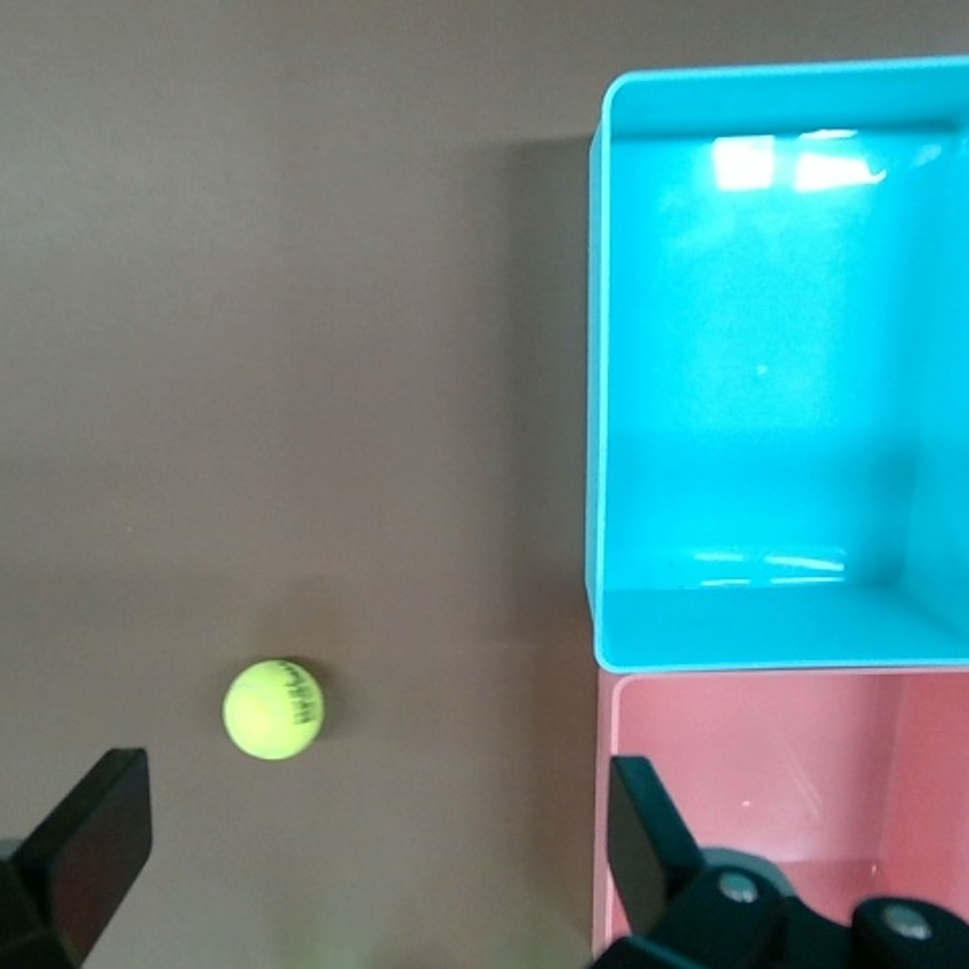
> What's the forward offset of the tennis ball from the fingertips along the tool axis? Measure in cm. Reply in plain English.
To be level with the tennis ball, the gripper must still advance 35cm.
> Is the tennis ball on the left or right of the gripper as seen in the photo? Reply in plain English.
In the photo, the tennis ball is found to the left of the gripper.
